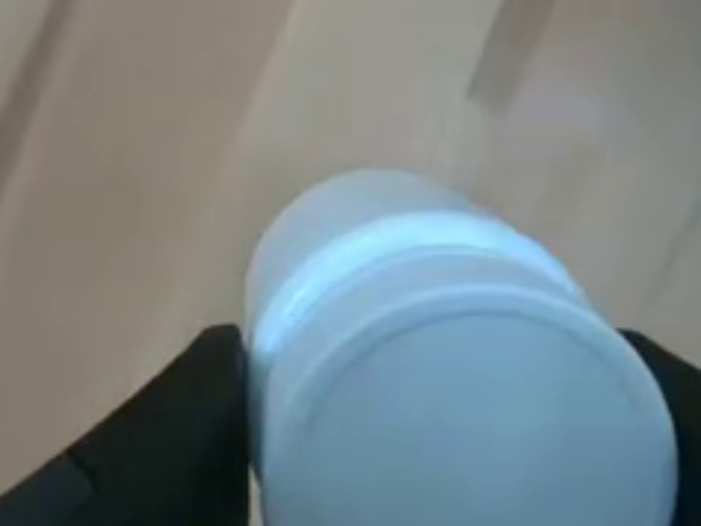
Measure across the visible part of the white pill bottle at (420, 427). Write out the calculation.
Physical size ~ 3.5 cm
Endpoints: (256, 442), (665, 405)
Apparent size = sqrt((665 - 256)**2 + (442 - 405)**2) = 411 px
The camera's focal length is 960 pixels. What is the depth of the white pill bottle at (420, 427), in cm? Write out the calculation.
Distance = focal length * physical size / apparent size = 960 * 3.5 / 411 = 8.2 cm
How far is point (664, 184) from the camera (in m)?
0.249
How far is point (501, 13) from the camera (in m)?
0.245
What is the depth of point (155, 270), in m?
0.249
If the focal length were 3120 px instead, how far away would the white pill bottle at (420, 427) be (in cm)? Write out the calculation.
Distance = focal length * physical size / apparent size = 3120 * 3.5 / 411 = 26.6 cm
